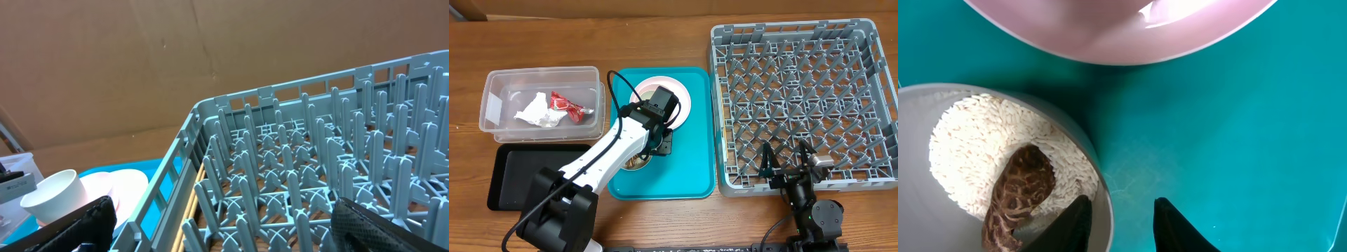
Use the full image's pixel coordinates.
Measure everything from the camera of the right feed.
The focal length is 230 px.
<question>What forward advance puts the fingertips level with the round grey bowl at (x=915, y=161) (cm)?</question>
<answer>Looks like 2.8 cm.</answer>
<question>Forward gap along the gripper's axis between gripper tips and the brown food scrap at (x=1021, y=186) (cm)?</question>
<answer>About 1.8 cm along the axis.</answer>
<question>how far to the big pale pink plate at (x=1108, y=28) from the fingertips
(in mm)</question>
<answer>81 mm from the fingertips.</answer>
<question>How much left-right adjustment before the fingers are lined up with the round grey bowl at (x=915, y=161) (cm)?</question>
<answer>10.9 cm left to line up with the round grey bowl at (x=915, y=161).</answer>
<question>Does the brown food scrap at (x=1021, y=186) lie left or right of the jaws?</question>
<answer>That's left.</answer>
